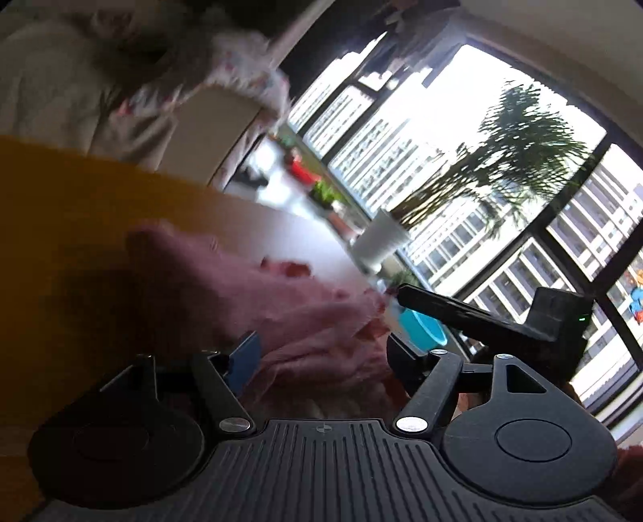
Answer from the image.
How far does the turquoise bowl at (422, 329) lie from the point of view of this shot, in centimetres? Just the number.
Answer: 172.5
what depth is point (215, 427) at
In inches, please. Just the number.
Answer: 2.4
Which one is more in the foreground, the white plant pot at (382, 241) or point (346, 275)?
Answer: point (346, 275)
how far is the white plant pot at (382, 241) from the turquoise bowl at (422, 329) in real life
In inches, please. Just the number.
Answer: 26.3
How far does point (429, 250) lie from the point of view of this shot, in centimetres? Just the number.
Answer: 221.3
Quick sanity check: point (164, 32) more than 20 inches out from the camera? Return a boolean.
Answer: True
